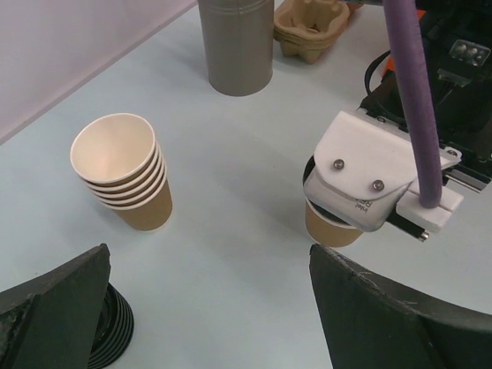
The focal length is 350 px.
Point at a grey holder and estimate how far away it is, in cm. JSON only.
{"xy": [238, 26], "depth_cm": 44.3}
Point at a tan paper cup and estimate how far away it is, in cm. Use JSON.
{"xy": [112, 150], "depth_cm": 38.6}
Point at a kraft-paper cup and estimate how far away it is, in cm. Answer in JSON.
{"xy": [147, 215], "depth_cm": 40.2}
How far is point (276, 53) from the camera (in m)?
0.582
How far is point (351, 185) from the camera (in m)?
0.162
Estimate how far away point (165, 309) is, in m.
0.399
